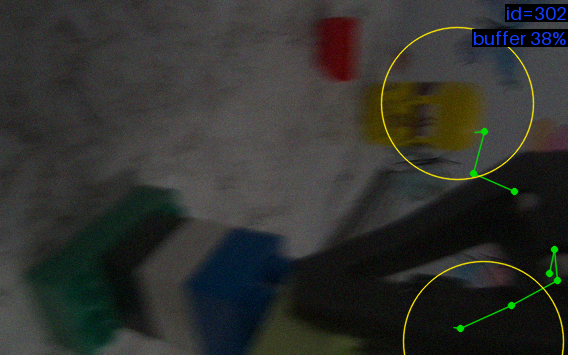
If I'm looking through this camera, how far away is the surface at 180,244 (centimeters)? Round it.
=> 15 centimetres
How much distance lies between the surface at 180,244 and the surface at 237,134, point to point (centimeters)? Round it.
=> 12 centimetres
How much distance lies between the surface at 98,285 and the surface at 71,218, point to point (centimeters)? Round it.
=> 3 centimetres
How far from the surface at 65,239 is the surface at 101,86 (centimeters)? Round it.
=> 6 centimetres
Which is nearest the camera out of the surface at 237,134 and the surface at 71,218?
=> The surface at 71,218
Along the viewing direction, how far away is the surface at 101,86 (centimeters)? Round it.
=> 16 centimetres
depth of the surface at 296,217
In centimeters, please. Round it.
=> 37 centimetres
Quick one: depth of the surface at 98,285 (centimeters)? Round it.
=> 14 centimetres
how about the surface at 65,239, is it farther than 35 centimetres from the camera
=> Nope
